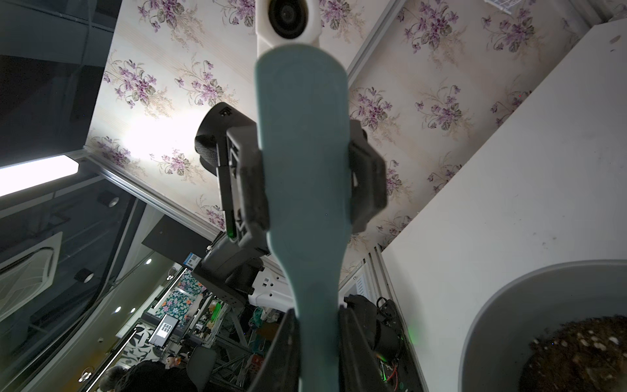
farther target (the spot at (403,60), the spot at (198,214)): the spot at (198,214)
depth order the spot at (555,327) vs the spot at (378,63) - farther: the spot at (378,63)
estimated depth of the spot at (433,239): 517 mm
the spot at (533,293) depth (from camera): 188 mm
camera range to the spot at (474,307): 372 mm
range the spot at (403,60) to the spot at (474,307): 537 mm
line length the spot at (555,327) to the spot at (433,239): 321 mm
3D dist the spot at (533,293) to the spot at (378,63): 553 mm
